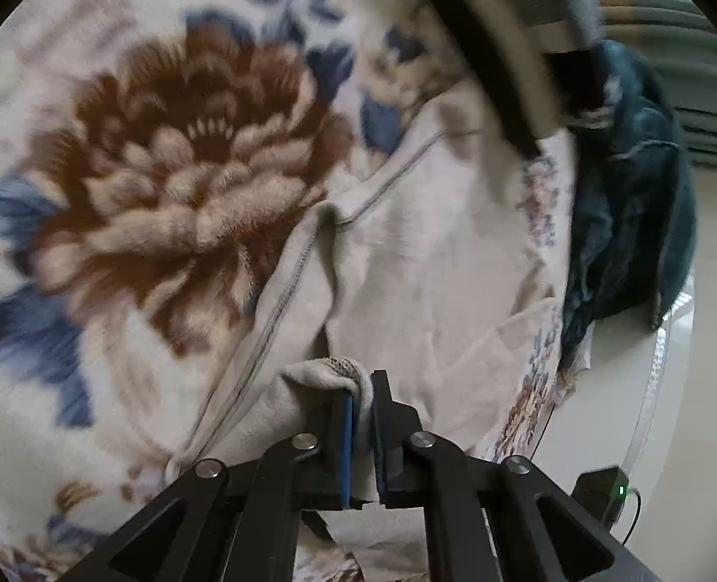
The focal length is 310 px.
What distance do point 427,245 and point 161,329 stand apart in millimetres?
149

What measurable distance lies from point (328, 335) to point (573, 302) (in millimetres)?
640

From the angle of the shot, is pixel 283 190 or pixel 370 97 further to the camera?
pixel 370 97

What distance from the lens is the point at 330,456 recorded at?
0.236 feet

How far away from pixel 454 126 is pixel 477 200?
0.234 feet

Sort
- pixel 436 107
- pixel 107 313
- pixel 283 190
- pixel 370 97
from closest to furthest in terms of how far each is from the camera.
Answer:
1. pixel 107 313
2. pixel 283 190
3. pixel 370 97
4. pixel 436 107

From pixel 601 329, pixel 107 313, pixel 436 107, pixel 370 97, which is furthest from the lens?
pixel 601 329

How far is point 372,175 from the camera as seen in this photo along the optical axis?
6.32 inches

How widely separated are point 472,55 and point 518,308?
28.2 centimetres

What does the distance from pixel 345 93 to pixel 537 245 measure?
34.6 cm

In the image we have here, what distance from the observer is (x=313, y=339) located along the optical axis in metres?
0.138

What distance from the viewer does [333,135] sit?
141mm

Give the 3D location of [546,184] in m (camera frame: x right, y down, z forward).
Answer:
(0.279, -0.158, 0.382)

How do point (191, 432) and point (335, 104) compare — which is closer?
point (191, 432)

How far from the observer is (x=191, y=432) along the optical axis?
0.112 meters

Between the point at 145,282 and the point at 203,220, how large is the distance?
0.032 metres

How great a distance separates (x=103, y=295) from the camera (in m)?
0.082

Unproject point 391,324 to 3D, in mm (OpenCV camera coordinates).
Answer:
(18, 18, 171)

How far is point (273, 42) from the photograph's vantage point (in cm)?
10.7

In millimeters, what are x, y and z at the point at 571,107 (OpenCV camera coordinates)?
(207, -178, 210)

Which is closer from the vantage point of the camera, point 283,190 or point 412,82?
point 283,190

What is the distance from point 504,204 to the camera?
11.34 inches

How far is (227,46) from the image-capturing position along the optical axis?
0.306 ft
